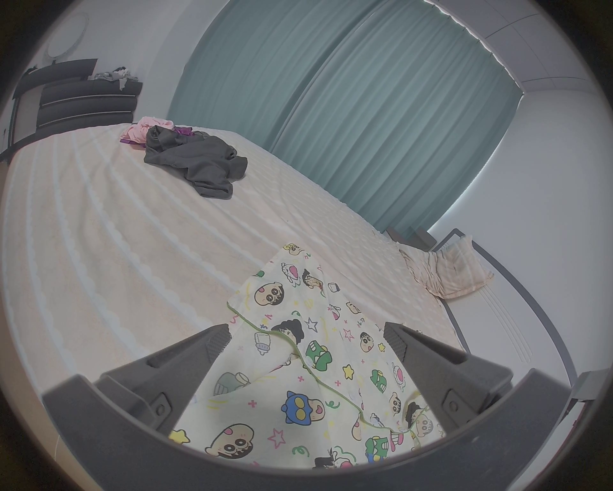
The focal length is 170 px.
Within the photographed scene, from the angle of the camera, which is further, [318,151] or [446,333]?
[318,151]

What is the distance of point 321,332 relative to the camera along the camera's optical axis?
0.851ft

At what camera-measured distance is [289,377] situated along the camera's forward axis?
174 mm

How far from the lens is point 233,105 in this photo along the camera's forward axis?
4.097 feet

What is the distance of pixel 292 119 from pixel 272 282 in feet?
4.890

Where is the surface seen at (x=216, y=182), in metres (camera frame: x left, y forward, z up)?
(0.224, 0.369, 0.158)

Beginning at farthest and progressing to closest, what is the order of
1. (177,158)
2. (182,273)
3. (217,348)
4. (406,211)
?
(406,211) > (177,158) > (182,273) > (217,348)

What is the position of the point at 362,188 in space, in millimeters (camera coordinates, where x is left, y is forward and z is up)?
(-510, 1403, 512)

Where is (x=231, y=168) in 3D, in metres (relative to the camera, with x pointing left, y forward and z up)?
(0.227, 0.453, 0.233)

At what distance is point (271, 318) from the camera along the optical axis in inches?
8.91

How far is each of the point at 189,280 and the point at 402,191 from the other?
1645 mm

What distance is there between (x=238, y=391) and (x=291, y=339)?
0.325 ft

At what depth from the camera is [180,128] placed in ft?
1.329

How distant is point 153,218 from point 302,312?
315 mm

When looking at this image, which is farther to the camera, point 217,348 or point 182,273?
point 182,273

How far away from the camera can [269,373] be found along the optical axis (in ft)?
0.551

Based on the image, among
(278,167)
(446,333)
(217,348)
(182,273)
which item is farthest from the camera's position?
(278,167)

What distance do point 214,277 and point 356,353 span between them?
276mm

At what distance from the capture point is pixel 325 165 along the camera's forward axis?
1370mm

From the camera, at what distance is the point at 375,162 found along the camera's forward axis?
127.1 centimetres

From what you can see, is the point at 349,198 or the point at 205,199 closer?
the point at 205,199

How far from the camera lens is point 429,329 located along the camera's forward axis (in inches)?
19.61

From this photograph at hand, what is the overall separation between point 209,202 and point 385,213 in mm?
1525
